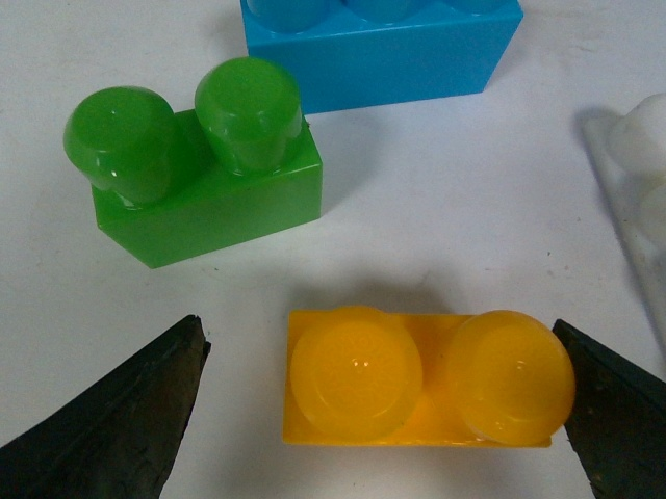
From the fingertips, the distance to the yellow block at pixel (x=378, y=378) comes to 2.4cm.
